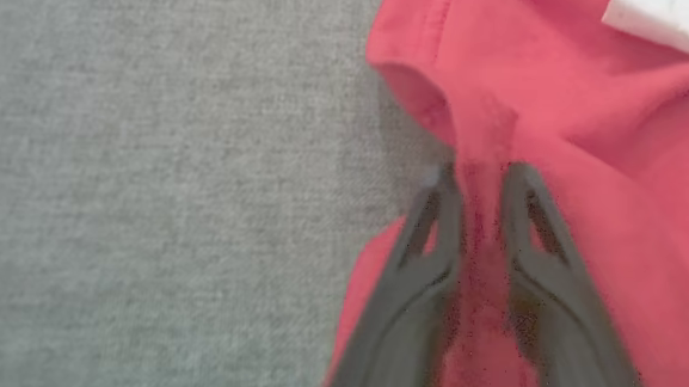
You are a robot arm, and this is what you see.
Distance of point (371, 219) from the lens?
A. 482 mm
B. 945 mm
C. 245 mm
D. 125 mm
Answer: D. 125 mm
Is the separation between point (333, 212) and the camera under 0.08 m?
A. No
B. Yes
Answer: A. No
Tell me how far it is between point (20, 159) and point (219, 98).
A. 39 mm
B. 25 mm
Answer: A. 39 mm
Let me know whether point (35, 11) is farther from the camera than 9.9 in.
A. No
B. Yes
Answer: A. No
